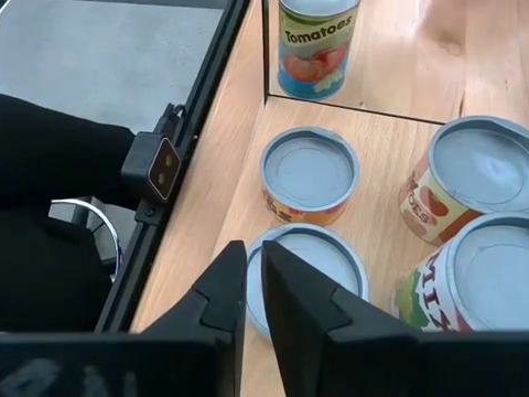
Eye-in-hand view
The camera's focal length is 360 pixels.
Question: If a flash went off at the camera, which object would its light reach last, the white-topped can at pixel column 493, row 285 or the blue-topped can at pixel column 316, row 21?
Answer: The blue-topped can

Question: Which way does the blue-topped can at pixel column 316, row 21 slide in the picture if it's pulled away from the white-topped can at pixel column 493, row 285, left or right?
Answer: Left

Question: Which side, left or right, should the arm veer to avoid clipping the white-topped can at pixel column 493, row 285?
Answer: Left

